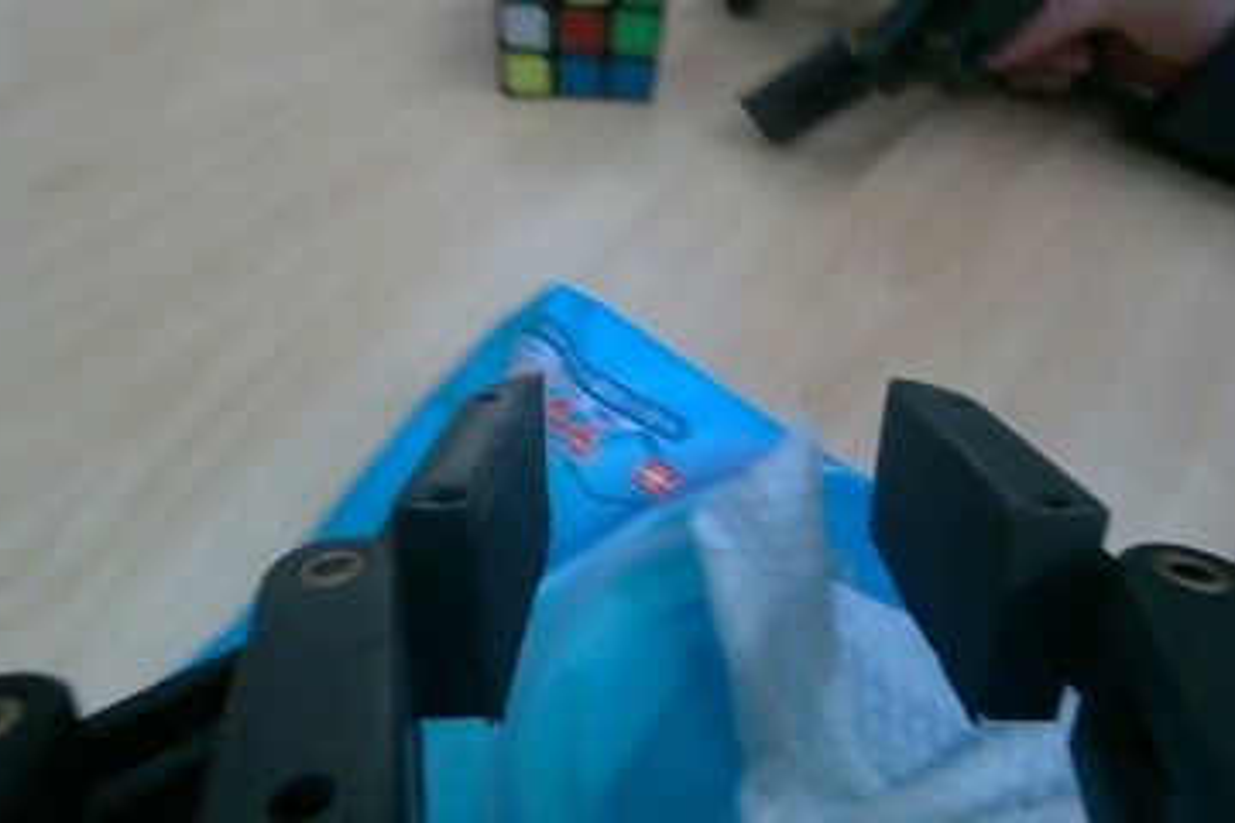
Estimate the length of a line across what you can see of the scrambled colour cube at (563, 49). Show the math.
Actual size ≈ 5.3 cm
Edges: (502, 49), (656, 49)
Size in pixels = 656 − 502 = 154 px
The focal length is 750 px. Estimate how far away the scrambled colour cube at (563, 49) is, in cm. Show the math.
Distance from the camera = focal length × actual size / size in pixels = 750 × 5.3 / 154 = 25.8 cm
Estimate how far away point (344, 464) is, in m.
0.20
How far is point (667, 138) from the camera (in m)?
0.27
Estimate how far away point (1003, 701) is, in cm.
7.7
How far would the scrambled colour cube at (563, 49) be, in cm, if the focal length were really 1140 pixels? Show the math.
Distance from the camera = focal length × actual size / size in pixels = 1140 × 5.3 / 154 = 39.2 cm
